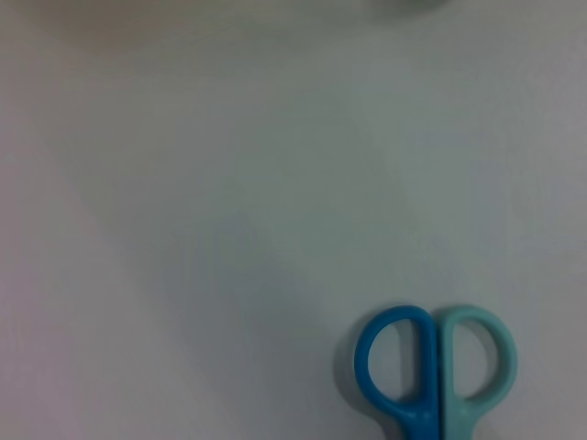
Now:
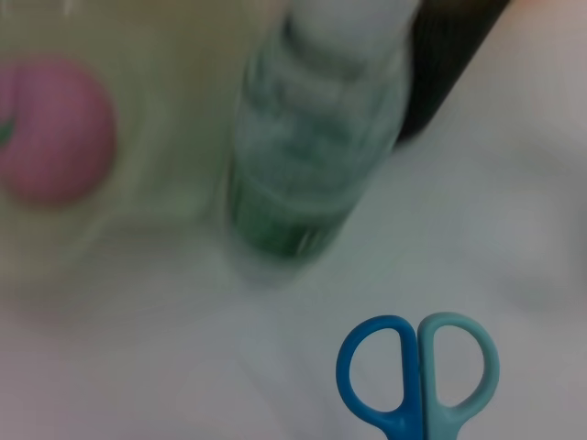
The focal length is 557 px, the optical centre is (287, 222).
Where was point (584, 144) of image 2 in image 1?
out of view
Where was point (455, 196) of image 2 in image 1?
out of view
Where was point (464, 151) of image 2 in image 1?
out of view
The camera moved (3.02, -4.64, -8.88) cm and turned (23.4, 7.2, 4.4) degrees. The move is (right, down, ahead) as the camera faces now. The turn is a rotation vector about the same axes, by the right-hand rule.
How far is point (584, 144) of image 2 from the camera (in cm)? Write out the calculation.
Match in image 1: out of view, so can't triangulate
Depth ≈ 39.1 cm
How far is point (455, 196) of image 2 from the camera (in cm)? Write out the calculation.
Match in image 1: out of view, so can't triangulate
Depth ≈ 35.6 cm
